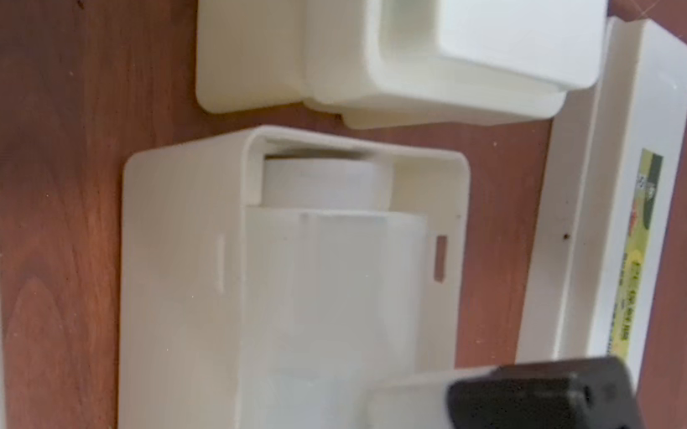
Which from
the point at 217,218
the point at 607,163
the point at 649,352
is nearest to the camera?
the point at 217,218

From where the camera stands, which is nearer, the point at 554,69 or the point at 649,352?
the point at 554,69

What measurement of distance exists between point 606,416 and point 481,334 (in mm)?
193

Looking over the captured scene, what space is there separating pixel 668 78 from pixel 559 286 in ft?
0.384

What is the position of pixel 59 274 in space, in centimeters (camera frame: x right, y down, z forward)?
(-8.5, 1.6, 15.6)

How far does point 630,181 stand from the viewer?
0.364m

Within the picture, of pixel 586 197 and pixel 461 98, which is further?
pixel 586 197

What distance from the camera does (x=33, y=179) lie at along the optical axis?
5.87 inches

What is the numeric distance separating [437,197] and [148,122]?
3.76 inches

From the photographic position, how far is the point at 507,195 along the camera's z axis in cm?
34.3

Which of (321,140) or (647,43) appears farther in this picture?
(647,43)

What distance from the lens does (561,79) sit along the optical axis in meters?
0.177

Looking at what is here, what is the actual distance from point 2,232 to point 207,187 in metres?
0.063

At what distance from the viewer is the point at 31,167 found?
14.8 cm

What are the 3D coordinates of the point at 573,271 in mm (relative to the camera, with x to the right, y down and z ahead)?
(115, 31, 361)

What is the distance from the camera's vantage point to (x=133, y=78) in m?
0.174

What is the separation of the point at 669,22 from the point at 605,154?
157 mm

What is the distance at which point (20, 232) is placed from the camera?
0.147m

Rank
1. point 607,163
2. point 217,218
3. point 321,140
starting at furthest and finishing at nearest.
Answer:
point 607,163 → point 321,140 → point 217,218

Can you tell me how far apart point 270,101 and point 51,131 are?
0.066m

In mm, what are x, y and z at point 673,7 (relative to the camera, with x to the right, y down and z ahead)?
(197, -122, 471)

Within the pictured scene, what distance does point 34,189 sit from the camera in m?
0.150

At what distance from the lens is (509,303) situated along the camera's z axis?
1.160ft
